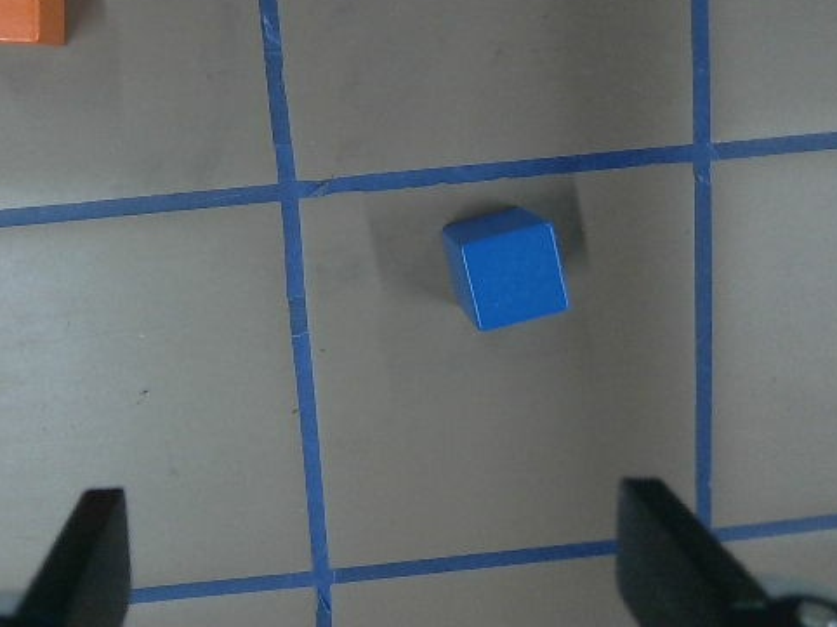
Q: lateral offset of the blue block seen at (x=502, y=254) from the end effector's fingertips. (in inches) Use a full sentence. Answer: Taken left-right from the claw, the blue block seen at (x=502, y=254) is located 3.4 in right.
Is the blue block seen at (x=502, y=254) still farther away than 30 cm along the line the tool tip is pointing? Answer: no
